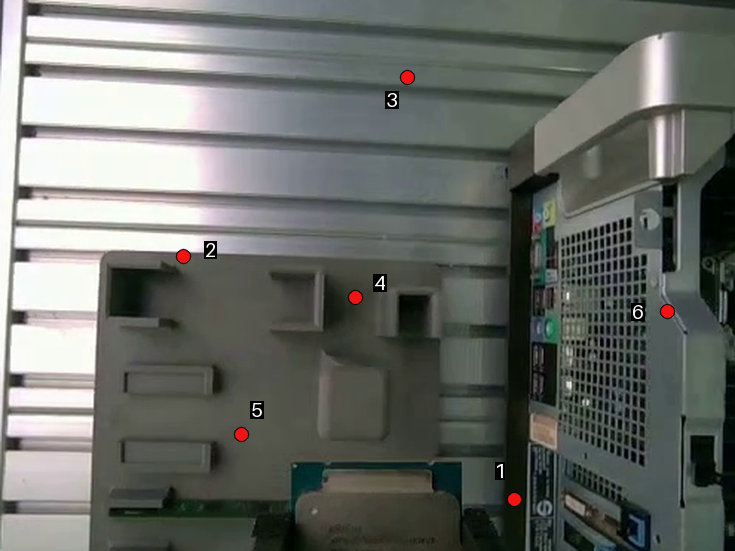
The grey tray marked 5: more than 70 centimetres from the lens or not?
no
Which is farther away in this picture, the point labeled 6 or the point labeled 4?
the point labeled 4
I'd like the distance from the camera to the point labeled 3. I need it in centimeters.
40.4 centimetres
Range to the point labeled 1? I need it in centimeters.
37.4 centimetres
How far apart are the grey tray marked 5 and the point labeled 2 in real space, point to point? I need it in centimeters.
11.9 centimetres
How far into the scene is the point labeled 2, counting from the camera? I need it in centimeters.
37.1 centimetres
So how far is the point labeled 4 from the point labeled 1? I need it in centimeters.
16.4 centimetres
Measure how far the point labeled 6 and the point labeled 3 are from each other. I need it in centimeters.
23.8 centimetres
